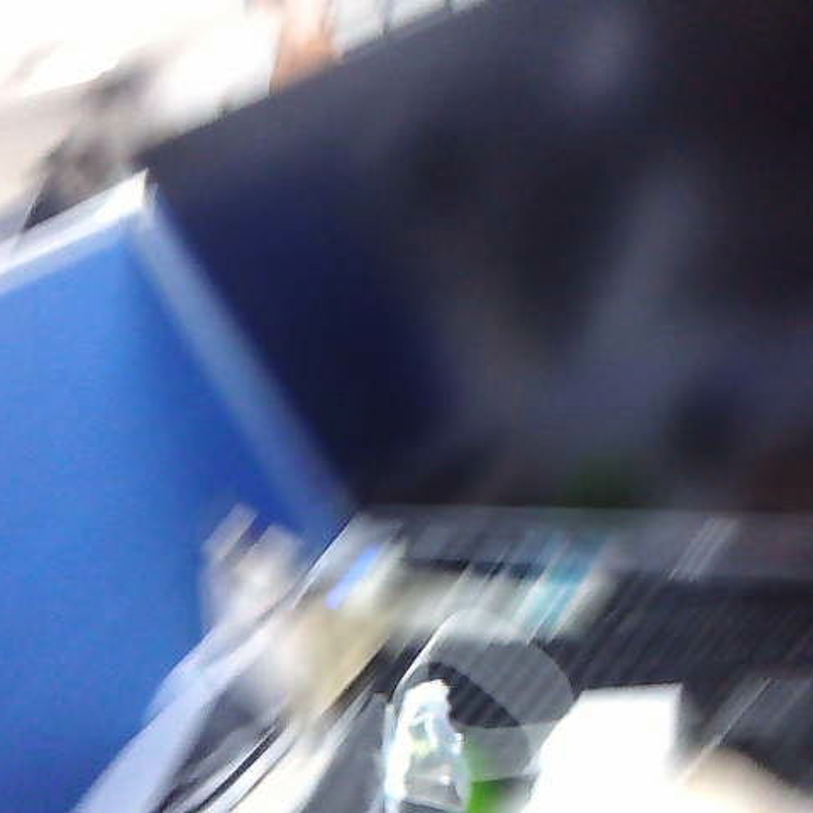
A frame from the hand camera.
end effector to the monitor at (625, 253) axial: 12.1 inches
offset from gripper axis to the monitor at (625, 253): Right 3.2 inches / down 2.2 inches
